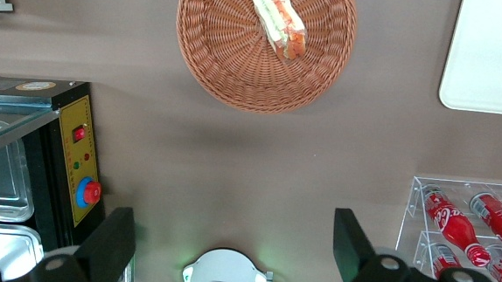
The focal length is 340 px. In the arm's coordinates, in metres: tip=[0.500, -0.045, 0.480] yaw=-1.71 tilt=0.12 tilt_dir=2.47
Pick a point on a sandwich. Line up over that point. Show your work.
Sandwich: at (277, 17)
Going straight down, the gripper lands at: (268, 66)
Offset right in the picture ≈ 0.016 m
Offset up in the picture ≈ 0.086 m
Picture right, in the arm's axes = (cos(yaw), sin(yaw)) = (cos(-1.71), sin(-1.71)) = (-0.139, -0.990)
Picture up, in the arm's axes = (-sin(yaw), cos(yaw)) = (0.990, -0.139)
Move = offset right × picture right + offset up × picture up = 0.016 × (-0.139, -0.990) + 0.086 × (0.990, -0.139) = (0.083, -0.028) m
New position = tip + move = (0.500, -0.045) + (0.083, -0.028) = (0.583, -0.073) m
Distance to move = √(0.083² + (-0.028)²) = 0.088 m
Lined up to begin with (within 0.02 m)? 0.088 ≥ 0.02, so no
